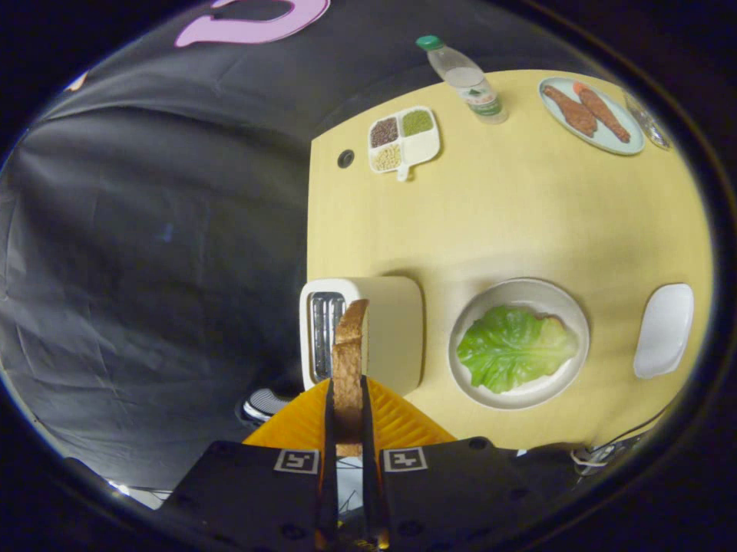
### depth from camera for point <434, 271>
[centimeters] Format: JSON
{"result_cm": 40.6}

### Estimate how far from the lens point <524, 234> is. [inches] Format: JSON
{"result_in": 12.1}

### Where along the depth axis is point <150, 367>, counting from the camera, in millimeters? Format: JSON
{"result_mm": 482}

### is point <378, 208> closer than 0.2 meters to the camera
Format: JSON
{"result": false}

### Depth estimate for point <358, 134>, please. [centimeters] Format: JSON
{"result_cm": 52.4}

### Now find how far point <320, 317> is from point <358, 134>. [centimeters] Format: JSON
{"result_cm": 50.0}

